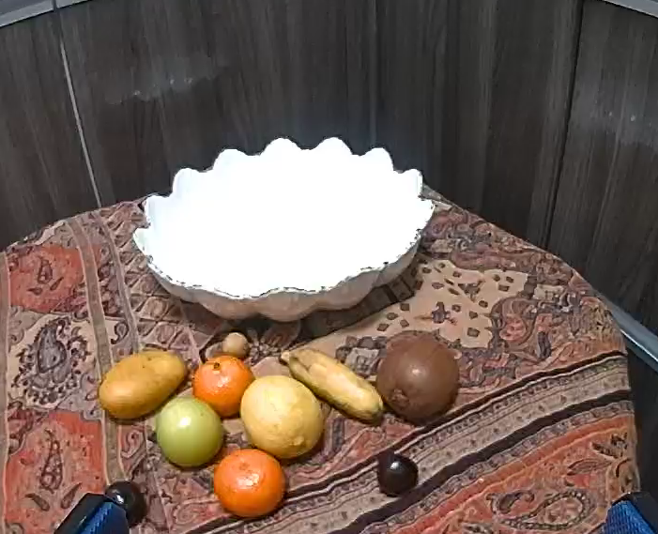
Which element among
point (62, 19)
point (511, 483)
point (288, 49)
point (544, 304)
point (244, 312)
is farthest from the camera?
point (288, 49)

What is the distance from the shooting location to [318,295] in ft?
1.500

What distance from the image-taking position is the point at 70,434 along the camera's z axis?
41.1 cm

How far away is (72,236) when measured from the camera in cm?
66.5

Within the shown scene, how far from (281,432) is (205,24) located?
1.875 ft

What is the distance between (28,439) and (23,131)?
1.421ft

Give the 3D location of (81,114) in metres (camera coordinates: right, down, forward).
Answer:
(-0.325, -0.206, 0.695)

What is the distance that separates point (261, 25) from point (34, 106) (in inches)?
12.67

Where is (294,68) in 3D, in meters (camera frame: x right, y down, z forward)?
(-0.053, -0.290, 0.810)

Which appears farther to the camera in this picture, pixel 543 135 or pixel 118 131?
pixel 118 131

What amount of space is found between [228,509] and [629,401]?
12.70 inches

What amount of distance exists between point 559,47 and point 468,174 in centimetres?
24.0

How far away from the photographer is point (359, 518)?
1.136ft

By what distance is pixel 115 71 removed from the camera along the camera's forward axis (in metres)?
0.690

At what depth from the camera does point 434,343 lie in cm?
41.5

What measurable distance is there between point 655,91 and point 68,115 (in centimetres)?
67.5

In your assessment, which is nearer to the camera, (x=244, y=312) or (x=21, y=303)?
(x=244, y=312)

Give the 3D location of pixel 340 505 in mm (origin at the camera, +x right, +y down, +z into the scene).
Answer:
(6, 155, 356)

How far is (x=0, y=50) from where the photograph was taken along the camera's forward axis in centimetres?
59.7

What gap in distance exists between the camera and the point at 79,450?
1.316ft

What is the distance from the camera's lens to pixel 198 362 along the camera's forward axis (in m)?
0.476

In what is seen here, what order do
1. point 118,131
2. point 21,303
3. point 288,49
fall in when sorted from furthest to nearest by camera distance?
point 288,49 > point 118,131 > point 21,303
